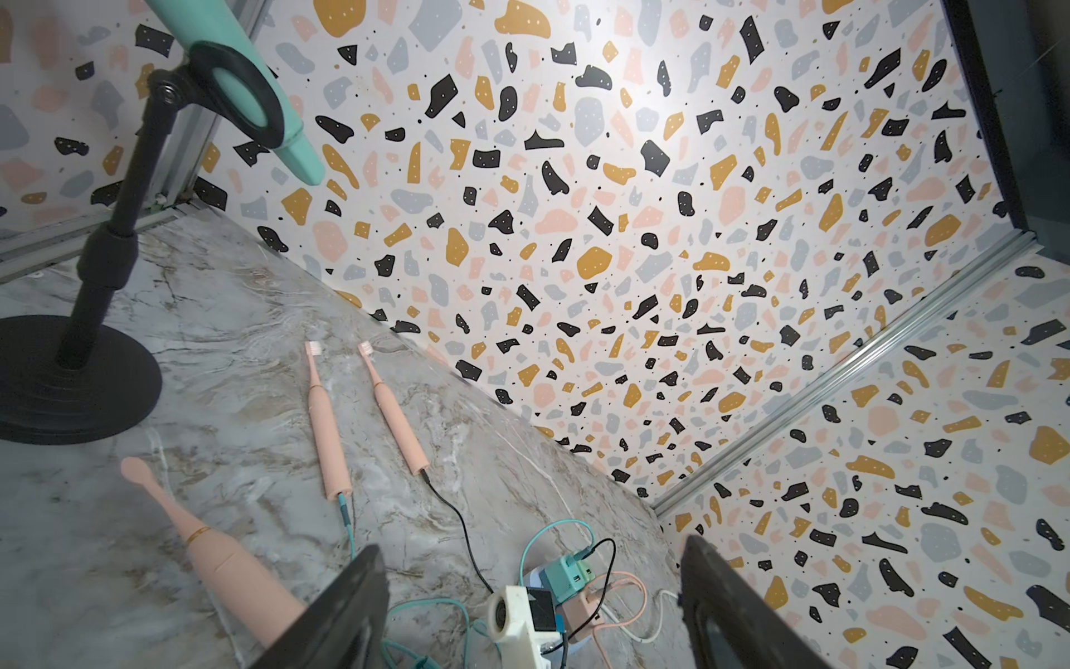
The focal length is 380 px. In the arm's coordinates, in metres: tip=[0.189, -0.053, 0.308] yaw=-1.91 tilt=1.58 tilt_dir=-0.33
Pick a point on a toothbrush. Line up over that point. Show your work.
Toothbrush: pixel (407, 440)
Spot straight below the gripper: below the image
Gap right in the image ≈ 0.042 m
Gap up in the image ≈ 0.339 m
Image right, in the arm's axes = (cos(yaw), sin(yaw)) = (cos(-1.91), sin(-1.91)) = (-0.333, -0.943)
Image up, in the arm's axes = (-sin(yaw), cos(yaw)) = (0.943, -0.333)
Move = gap right × image right + gap up × image up = 0.042 × (-0.333, -0.943) + 0.339 × (0.943, -0.333) = (0.306, -0.152) m
Goal = tip + move = (0.189, -0.053) + (0.306, -0.152) = (0.495, -0.205) m
Distance to move = √(0.306² + (-0.152)²) = 0.342 m
Already lined up (within 0.02 m)? 0.342 ≥ 0.02, so no
